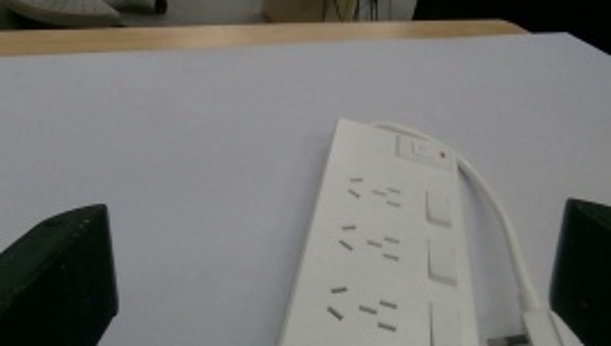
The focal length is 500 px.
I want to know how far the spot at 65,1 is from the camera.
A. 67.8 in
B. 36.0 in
A
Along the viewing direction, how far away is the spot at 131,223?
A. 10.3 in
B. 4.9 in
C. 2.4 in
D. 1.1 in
A
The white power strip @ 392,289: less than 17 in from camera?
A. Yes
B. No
A
